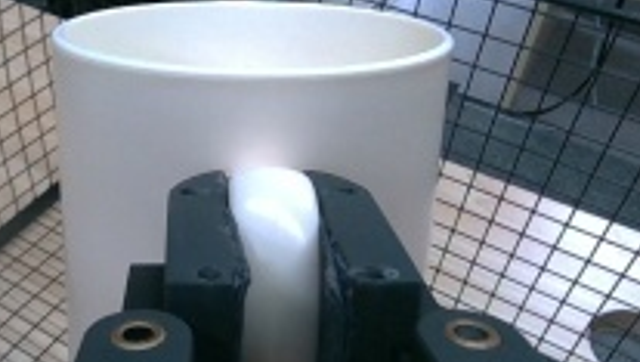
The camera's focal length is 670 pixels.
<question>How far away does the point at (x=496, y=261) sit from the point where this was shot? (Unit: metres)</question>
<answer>Around 0.361 m.</answer>
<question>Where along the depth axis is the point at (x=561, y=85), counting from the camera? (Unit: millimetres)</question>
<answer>Around 1539 mm.</answer>
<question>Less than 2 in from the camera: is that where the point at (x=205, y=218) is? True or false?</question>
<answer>False.</answer>
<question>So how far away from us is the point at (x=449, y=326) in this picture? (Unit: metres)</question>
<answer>Around 0.073 m.</answer>
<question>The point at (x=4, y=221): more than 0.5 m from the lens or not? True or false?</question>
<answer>False.</answer>
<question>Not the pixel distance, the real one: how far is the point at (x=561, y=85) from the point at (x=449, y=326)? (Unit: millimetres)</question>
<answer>Around 1561 mm.</answer>
